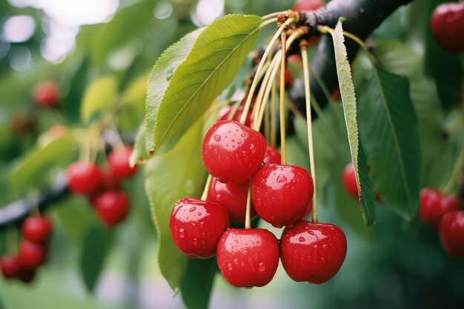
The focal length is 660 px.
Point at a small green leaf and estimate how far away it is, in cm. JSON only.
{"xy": [204, 75], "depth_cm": 25.1}
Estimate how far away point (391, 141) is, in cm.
30.8
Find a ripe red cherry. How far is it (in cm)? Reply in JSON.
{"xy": [312, 251], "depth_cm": 23.1}
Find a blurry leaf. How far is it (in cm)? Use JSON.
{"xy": [172, 189], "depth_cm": 28.6}
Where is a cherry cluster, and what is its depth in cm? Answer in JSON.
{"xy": [248, 200], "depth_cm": 24.5}
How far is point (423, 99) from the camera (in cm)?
37.5
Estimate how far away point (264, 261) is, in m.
0.232
